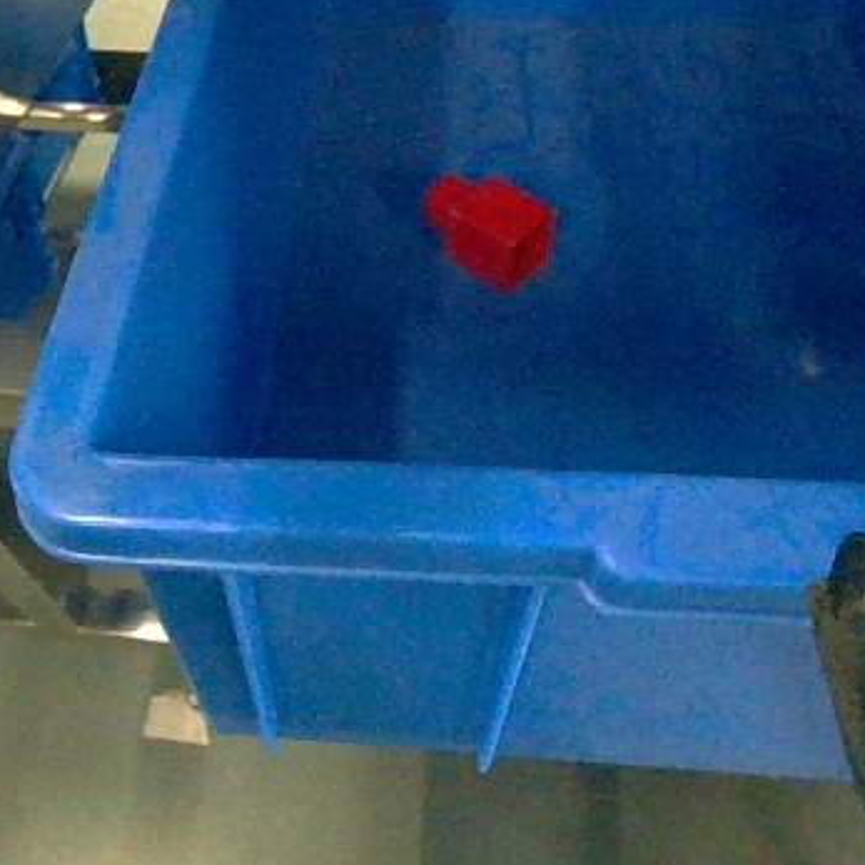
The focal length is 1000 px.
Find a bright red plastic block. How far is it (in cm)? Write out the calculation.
Position in the image: (499, 230)
Edge pixels: (430, 193), (545, 259)
Size in the image = √((545 − 430)² + (259 − 193)²) = 133 px
Real size ≈ 6.2 cm
Depth = focal length × real size ÷ size in the image = 1000 × 6.2 ÷ 133 = 46.6 cm
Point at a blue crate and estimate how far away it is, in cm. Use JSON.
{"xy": [798, 138], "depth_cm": 53.8}
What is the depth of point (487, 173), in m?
0.525
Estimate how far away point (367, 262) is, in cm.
48.2
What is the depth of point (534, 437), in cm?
41.4
